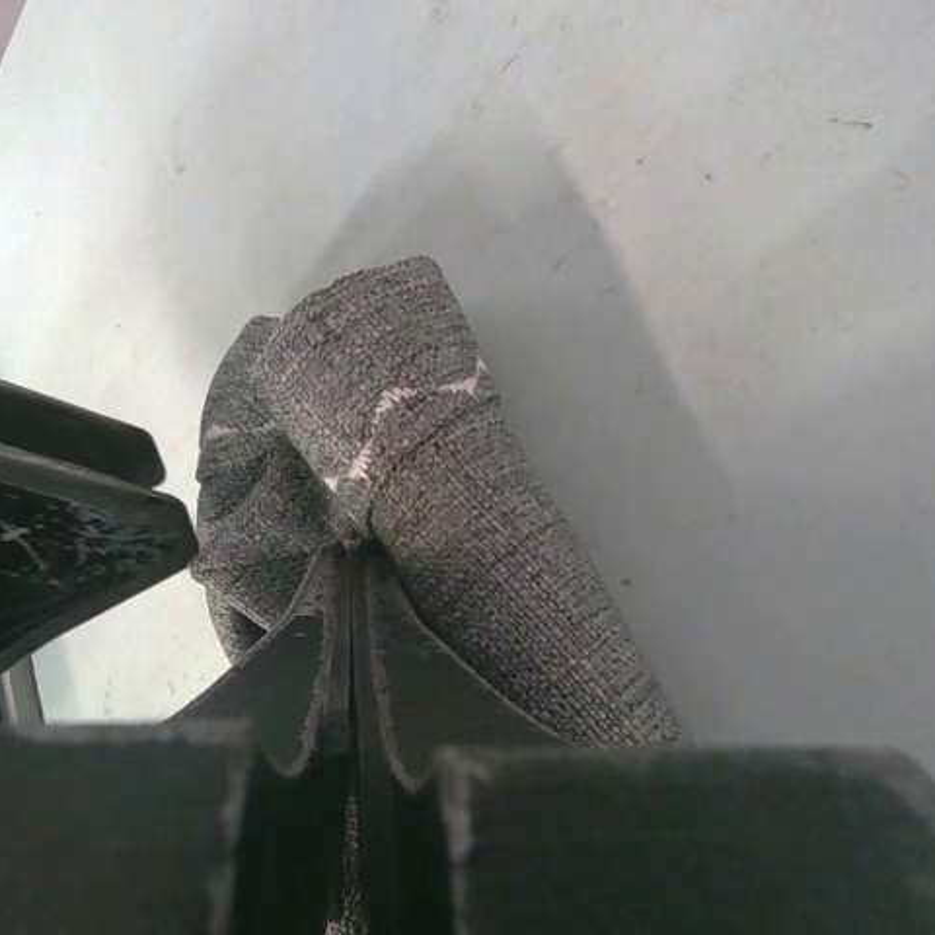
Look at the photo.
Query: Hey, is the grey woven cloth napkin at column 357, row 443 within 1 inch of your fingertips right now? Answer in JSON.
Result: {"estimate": false}
